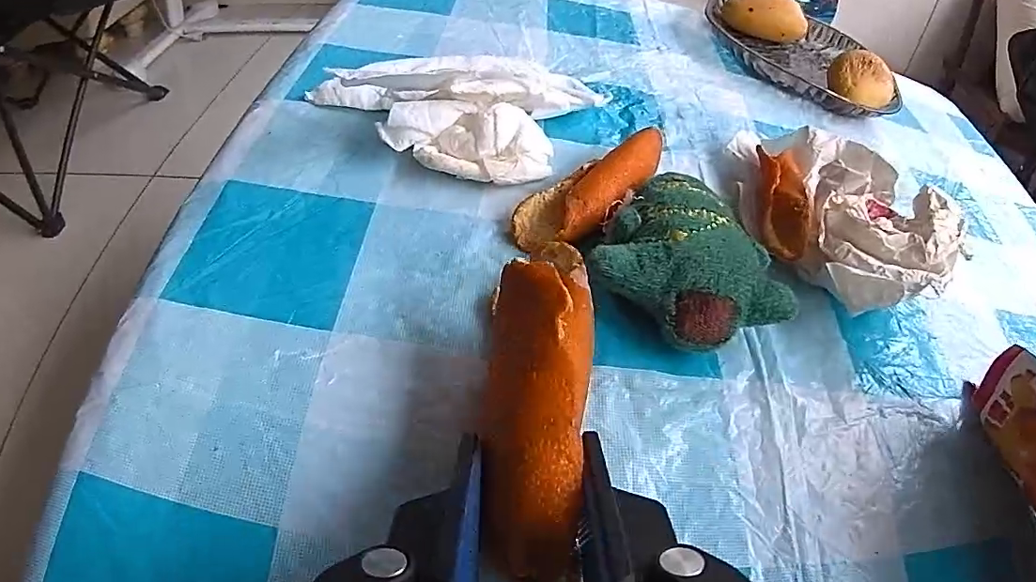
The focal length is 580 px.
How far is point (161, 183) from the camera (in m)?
0.803
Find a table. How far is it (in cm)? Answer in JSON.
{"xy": [262, 296], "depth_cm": 15.1}
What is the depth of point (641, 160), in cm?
19.1
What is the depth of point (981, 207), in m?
0.269
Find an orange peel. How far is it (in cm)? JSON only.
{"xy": [536, 409], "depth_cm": 11.6}
